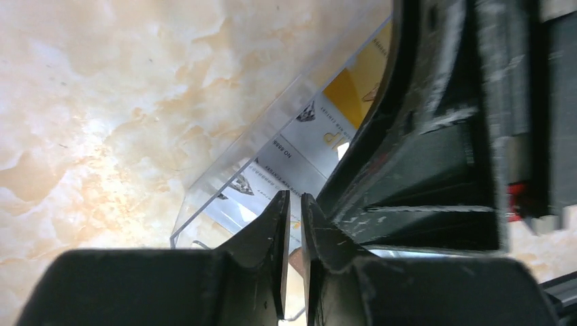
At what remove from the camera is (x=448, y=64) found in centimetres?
8.6

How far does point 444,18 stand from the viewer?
8.1cm

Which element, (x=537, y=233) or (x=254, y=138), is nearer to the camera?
(x=537, y=233)

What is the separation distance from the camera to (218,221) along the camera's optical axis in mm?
220

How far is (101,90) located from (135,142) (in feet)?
0.119

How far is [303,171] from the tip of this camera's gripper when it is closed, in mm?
64

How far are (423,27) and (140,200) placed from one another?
0.196 metres

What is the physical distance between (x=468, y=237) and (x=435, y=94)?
0.067m

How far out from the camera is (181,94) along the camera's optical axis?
0.620 feet

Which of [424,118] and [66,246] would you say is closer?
[424,118]

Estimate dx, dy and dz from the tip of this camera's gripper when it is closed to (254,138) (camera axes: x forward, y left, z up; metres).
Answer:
(0.058, 0.027, 0.037)

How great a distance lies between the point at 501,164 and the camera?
9.7cm

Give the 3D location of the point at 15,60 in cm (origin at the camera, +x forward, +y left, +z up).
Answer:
(16.5, 15.7, 5.8)

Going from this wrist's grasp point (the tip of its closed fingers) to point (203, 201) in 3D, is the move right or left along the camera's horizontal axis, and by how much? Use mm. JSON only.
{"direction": "left", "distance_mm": 61}

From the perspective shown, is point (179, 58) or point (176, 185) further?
point (176, 185)

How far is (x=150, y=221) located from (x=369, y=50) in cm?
19.3

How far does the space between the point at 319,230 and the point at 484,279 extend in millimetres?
65

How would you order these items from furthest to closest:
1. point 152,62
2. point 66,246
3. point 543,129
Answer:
point 66,246, point 152,62, point 543,129

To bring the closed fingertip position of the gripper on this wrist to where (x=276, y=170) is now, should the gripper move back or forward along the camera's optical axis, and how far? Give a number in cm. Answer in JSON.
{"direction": "forward", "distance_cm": 5.8}

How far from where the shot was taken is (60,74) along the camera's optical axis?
17.1 cm

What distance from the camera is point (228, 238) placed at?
0.086 m

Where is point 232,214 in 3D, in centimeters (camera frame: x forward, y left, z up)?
(22.1, 4.6, -3.9)

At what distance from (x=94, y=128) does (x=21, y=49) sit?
5.4cm

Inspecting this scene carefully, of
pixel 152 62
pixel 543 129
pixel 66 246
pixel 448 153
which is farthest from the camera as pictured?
pixel 66 246

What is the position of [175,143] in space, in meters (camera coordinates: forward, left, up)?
(0.197, 0.079, 0.013)

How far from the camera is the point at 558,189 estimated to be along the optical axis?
9.8 cm

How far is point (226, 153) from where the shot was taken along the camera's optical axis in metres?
0.207
